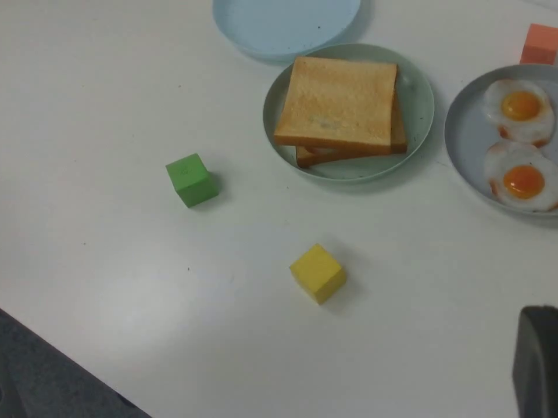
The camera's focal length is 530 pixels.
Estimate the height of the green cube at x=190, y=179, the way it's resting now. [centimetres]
3.4
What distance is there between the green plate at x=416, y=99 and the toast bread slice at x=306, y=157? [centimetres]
14.3
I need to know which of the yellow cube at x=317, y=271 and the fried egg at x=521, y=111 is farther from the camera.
fried egg
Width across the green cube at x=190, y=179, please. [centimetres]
3.6
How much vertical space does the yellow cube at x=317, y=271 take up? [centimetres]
3.5
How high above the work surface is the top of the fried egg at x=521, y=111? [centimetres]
1.5
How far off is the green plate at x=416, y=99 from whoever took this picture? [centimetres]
58.5
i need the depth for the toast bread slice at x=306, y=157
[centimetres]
54.5
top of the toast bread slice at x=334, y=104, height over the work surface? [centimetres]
5.2
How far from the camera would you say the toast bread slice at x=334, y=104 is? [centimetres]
53.7
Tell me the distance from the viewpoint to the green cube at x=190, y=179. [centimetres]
52.6
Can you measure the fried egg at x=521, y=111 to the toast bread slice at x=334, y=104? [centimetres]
19.6
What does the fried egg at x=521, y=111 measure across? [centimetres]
7.4
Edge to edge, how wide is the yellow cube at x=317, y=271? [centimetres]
4.4
